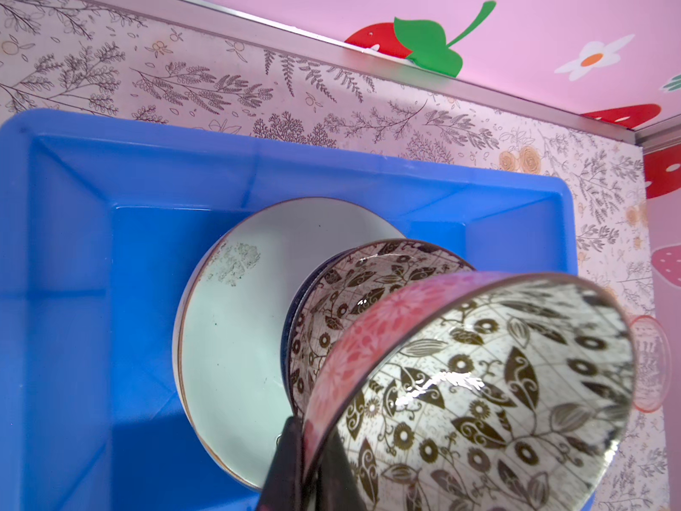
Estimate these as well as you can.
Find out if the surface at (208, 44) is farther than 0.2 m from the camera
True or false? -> True.
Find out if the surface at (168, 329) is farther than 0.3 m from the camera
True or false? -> False.
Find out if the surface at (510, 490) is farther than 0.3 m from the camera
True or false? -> False.
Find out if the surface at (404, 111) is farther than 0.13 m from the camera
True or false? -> True.
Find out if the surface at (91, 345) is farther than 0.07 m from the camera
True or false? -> True.
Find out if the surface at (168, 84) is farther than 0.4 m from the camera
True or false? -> False.
